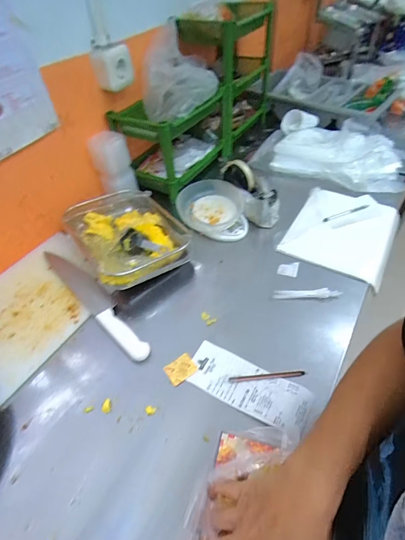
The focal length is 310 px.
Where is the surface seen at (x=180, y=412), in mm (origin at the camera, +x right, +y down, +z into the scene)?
(-35, 223, 490)

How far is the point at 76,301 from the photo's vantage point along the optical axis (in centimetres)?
62.7

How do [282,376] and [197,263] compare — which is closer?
[282,376]

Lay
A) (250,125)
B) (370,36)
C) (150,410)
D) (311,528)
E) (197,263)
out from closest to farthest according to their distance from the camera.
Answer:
(311,528) < (150,410) < (197,263) < (250,125) < (370,36)

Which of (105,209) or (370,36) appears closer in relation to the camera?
(105,209)

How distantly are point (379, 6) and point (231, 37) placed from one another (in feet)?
2.735

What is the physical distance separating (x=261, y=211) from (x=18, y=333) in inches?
23.05

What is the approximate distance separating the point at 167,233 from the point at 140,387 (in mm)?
342

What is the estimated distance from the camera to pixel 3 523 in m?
0.411

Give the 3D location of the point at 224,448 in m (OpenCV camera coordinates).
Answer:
(0.029, 0.227, 0.401)

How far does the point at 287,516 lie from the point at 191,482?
0.642 ft

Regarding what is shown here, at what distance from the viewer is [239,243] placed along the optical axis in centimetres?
73.4

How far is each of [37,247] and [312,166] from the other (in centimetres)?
75.9

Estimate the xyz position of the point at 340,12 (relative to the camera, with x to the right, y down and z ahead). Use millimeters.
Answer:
(516, -962, 1172)

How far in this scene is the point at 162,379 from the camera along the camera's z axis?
52.7 cm

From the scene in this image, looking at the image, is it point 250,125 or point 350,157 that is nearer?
point 350,157

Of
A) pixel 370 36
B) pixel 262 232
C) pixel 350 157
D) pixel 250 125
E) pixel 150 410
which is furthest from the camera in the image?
pixel 370 36

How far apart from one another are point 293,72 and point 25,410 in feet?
4.068

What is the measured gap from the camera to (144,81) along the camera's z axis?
0.757 m

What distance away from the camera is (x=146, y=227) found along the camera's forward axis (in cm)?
72.1

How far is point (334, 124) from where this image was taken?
3.298ft

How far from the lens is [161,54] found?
729mm

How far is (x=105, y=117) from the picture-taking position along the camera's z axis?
0.761 meters
